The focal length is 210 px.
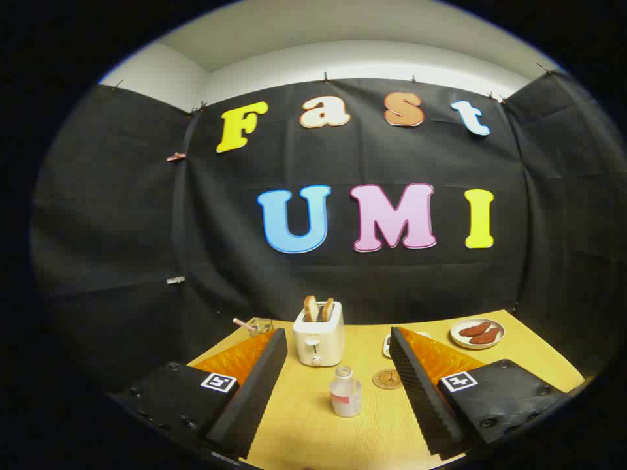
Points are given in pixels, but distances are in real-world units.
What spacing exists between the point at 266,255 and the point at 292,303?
26.8 centimetres

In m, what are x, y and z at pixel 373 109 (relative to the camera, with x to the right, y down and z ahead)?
(0.281, -0.759, 0.902)

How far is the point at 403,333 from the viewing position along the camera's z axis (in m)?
0.119

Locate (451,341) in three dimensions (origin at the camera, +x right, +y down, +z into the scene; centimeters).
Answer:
(44.9, 41.2, 51.9)

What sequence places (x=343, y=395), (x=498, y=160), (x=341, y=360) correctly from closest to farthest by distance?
(x=343, y=395) → (x=341, y=360) → (x=498, y=160)

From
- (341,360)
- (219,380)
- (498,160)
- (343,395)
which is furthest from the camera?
(498,160)

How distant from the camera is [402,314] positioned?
2.708 feet

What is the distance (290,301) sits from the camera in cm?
90.2

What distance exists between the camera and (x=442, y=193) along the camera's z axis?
813 millimetres

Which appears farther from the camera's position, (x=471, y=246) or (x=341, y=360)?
(x=471, y=246)

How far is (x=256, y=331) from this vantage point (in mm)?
625

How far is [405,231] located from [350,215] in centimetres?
24.7

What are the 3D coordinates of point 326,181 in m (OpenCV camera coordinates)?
(0.054, -0.267, 0.910)

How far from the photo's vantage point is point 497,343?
397 mm

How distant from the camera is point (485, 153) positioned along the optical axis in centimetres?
77.3

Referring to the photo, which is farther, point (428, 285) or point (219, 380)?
point (428, 285)

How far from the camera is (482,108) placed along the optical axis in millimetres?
761

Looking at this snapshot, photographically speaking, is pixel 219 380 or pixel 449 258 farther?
pixel 449 258

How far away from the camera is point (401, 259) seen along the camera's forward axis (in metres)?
0.833

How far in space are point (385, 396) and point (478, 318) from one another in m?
0.510

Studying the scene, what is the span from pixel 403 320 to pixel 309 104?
1343 mm

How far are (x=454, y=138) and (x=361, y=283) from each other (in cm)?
96.2

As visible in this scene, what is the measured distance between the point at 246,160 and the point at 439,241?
3.351 feet
